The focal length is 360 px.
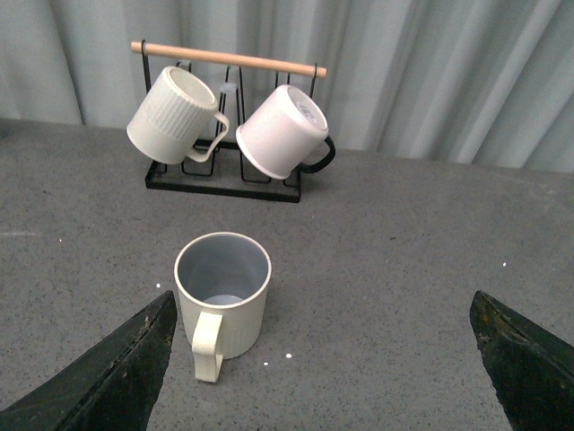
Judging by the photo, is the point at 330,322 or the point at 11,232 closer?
the point at 330,322

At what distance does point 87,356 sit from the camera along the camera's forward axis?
7.2 centimetres

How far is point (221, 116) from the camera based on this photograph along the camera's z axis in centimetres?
46.1

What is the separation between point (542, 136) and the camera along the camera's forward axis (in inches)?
26.41

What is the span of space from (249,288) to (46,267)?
0.228 meters

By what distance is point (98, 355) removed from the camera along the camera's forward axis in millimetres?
72

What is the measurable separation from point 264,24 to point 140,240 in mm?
390

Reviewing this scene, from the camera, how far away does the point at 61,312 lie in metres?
0.352

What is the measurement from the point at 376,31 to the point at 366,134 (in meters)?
0.175

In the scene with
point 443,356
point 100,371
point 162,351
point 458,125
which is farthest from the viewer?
point 458,125

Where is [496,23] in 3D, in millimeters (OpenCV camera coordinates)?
(330, -310, 558)

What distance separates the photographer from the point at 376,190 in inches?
23.33

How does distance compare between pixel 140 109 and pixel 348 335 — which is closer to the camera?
pixel 348 335

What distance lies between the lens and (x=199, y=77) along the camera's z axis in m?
0.516

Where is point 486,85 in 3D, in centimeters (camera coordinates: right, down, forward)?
(34.8, -23.5, 61.9)

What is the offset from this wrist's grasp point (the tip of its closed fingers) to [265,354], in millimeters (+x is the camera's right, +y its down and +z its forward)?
(-30, 110, 250)

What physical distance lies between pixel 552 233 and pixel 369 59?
0.411 m

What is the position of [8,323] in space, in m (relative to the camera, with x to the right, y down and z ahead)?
(-0.265, 0.098, 0.335)

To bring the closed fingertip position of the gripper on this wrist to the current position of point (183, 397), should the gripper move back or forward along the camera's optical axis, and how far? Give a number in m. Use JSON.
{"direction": "forward", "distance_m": 0.209}

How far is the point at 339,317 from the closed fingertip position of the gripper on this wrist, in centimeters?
30.9

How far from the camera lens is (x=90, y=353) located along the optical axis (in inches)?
2.86

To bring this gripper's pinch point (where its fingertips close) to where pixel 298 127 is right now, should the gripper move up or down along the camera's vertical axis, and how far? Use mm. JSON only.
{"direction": "up", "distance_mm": 131}

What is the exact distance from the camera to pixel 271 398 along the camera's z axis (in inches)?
12.58

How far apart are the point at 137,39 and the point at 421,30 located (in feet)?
1.468

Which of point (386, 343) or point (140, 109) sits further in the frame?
point (140, 109)

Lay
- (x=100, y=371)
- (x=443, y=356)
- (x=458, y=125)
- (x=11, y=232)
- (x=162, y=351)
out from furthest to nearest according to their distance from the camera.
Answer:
(x=458, y=125) → (x=11, y=232) → (x=443, y=356) → (x=162, y=351) → (x=100, y=371)

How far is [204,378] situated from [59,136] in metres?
0.491
